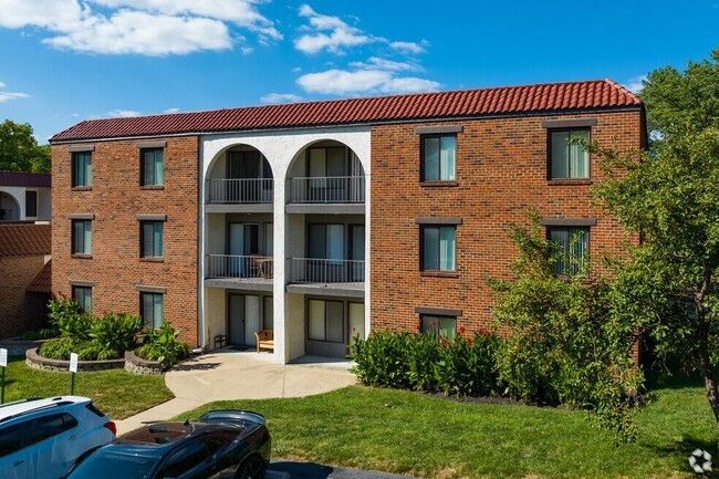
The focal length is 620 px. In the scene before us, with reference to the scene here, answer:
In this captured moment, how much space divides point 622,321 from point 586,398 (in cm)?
227

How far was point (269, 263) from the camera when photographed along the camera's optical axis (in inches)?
885

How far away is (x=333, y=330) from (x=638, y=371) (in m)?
14.5

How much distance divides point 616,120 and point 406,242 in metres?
6.80

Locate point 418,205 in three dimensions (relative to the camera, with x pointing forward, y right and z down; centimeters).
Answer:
(1884, 180, -104)

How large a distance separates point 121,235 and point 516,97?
1510 cm

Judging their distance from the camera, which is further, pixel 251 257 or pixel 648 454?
pixel 251 257

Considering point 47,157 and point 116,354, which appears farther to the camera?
point 47,157

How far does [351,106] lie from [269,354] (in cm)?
905

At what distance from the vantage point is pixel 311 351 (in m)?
22.3

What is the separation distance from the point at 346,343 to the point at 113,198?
1044 centimetres

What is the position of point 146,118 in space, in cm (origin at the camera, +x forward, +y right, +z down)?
(2389, -820, -464)

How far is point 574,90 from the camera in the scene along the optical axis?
17.6 m

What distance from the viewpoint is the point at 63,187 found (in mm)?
24500

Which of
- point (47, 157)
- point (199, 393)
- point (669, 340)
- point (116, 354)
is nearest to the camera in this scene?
point (669, 340)

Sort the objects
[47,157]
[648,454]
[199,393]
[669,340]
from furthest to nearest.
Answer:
1. [47,157]
2. [199,393]
3. [648,454]
4. [669,340]

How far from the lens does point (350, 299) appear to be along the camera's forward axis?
21.6 m

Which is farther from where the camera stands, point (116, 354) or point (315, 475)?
point (116, 354)

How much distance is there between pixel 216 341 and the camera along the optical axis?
74.9ft

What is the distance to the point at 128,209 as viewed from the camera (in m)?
23.2

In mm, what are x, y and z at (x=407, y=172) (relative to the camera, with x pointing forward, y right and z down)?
(18953, 1470, -2061)

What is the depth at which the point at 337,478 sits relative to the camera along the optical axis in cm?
1073

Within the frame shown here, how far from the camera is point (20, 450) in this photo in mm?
9688
